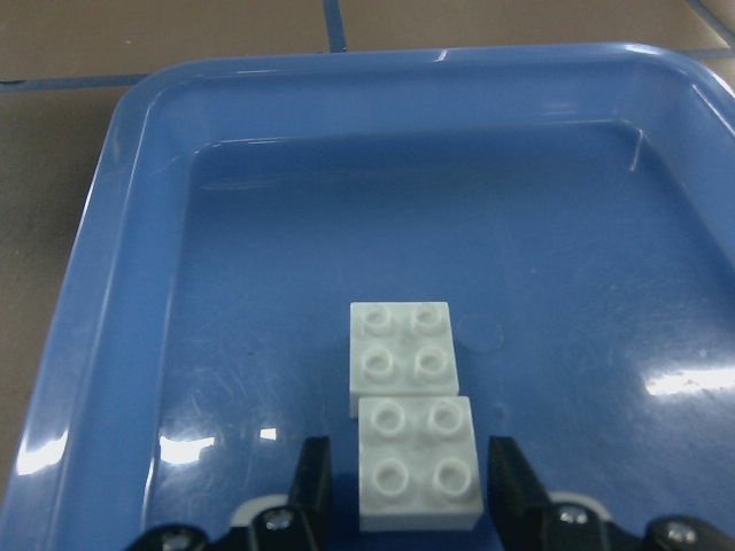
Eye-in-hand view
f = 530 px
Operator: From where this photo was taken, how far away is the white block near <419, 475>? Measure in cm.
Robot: 13.7 cm.
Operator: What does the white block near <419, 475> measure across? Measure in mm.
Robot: 30 mm.
